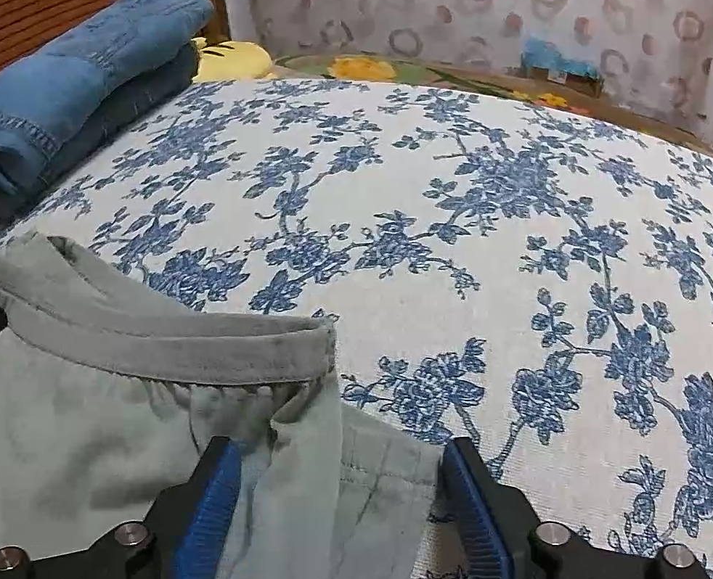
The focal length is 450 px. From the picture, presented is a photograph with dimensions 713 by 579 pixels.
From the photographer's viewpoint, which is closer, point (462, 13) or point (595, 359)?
point (595, 359)

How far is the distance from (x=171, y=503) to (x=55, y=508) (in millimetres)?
59

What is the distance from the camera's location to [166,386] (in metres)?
0.132

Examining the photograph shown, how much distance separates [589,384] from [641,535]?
5.6cm

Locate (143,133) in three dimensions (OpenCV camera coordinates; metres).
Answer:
(-0.168, -0.130, 0.319)

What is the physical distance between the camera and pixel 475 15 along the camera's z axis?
1598 mm

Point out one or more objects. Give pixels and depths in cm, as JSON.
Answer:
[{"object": "pants", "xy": [68, 456], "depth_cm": 11.2}, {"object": "waistband", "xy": [198, 347], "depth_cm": 13.1}]

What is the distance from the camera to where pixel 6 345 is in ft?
0.464

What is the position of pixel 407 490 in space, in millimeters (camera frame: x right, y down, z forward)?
(14, 53, 111)

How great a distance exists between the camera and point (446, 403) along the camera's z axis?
0.137 metres

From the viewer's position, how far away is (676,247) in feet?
0.634

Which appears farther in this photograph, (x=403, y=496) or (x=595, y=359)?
(x=595, y=359)

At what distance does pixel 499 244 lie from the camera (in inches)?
7.59

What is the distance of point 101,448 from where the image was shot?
0.377ft

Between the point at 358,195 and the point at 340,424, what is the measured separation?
13.6 centimetres

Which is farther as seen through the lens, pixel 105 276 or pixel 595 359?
pixel 105 276

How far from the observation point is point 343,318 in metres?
0.164

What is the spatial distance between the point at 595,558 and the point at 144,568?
0.271 feet
